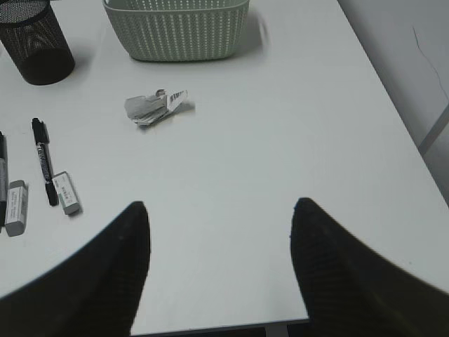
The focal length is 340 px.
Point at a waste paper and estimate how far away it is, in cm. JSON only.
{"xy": [155, 107], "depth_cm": 42.4}
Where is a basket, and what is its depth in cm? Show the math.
Location: (176, 29)
Edge pixels: (114, 31), (241, 31)
Span in the image = 241 - 114 = 127 px
Physical span ≈ 16.8 cm
Depth = focal length × physical span / span in the image = 340 × 16.8 / 127 = 45.0 cm
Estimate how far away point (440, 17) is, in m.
0.419
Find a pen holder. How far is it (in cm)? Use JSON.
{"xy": [35, 42], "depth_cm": 42.8}
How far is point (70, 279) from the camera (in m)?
0.073
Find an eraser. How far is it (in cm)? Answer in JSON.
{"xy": [66, 193], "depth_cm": 36.1}
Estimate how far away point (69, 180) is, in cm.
37.5
